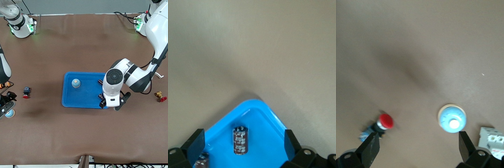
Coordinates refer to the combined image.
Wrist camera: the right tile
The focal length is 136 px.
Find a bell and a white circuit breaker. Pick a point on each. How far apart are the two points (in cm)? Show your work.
Bell: at (452, 119), depth ~ 28.1 cm
White circuit breaker: at (493, 140), depth ~ 27.8 cm
Difference across the image ~ 9.7 cm
Depth difference = 28.1 - 27.8 = 0.3 cm
Total distance = sqrt(difference across the image**2 + depth difference**2) = sqrt(9.7**2 + 0.3**2) = 9.7 cm
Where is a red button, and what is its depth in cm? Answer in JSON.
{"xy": [382, 122], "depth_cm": 29.5}
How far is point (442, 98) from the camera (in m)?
0.314
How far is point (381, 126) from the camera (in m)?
0.296
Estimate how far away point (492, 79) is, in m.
0.305
